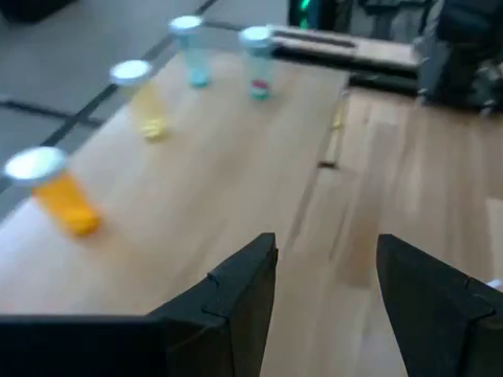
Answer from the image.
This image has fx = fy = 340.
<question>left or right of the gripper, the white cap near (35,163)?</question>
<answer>left</answer>
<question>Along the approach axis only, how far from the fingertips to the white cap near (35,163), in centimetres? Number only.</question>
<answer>8.1</answer>
